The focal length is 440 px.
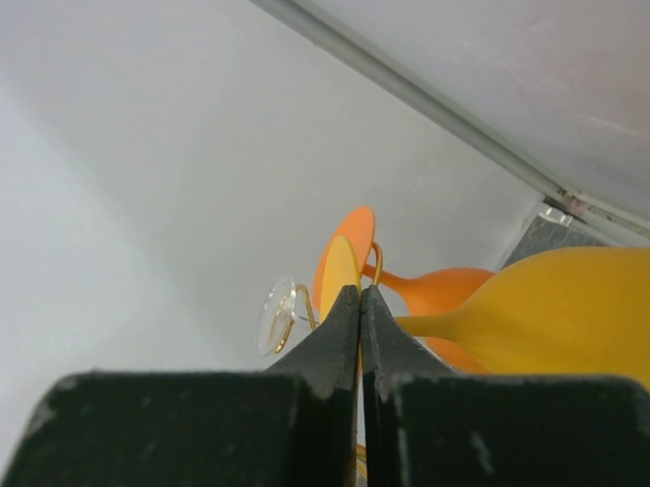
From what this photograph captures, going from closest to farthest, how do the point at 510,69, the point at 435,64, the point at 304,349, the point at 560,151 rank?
the point at 304,349 < the point at 510,69 < the point at 435,64 < the point at 560,151

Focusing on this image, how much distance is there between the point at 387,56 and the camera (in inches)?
18.28

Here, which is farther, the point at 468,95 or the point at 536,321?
the point at 468,95

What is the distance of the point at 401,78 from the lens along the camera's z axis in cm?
48.8

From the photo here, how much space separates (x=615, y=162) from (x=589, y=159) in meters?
0.047

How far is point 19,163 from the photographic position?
18.70 inches

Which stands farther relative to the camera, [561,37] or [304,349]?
[561,37]

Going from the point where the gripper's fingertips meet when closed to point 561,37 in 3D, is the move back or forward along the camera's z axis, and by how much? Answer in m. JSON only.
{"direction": "forward", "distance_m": 0.042}

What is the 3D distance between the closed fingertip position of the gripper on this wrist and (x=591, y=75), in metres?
0.171

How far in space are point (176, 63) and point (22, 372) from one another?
0.420 m

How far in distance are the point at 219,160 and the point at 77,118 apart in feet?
0.467

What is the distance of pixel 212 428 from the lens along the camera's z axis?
1.28 inches

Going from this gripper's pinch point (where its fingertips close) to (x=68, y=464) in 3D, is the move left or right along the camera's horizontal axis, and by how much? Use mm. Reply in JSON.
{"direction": "left", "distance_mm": 30}

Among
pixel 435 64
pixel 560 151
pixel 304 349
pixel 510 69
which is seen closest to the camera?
pixel 304 349

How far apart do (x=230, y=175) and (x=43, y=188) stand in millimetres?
191

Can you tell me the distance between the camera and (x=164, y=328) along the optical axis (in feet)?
1.914

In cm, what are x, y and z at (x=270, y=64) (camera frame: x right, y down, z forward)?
(-5.7, -19.3, 48.0)

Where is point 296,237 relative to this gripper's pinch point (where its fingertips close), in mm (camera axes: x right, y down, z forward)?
(-48, -24, 420)

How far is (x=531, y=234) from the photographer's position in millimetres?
590

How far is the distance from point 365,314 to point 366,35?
0.395m

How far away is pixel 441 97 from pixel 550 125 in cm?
17.4

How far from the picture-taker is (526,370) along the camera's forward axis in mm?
181

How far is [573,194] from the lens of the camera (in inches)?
22.94

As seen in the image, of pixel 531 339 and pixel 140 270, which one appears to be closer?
pixel 531 339

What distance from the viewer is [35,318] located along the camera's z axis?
545 millimetres

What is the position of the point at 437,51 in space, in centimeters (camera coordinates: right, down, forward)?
(8.9, -15.2, 34.0)

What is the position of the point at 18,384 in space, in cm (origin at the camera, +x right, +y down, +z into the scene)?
(-37.6, 17.4, 57.5)
